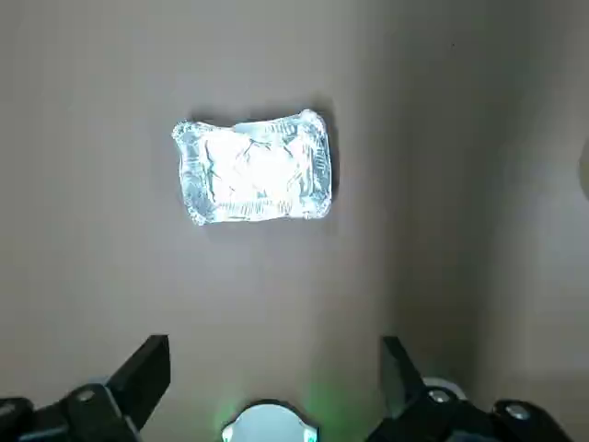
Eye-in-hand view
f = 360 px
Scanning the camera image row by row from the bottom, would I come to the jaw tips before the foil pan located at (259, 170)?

Yes.

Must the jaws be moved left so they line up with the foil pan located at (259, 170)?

yes

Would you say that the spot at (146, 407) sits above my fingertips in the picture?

No.

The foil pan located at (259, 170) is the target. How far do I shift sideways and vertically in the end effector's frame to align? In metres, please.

It's 0.056 m left and 0.085 m up.

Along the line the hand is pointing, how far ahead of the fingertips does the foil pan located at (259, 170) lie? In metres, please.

I'd say 0.414 m.

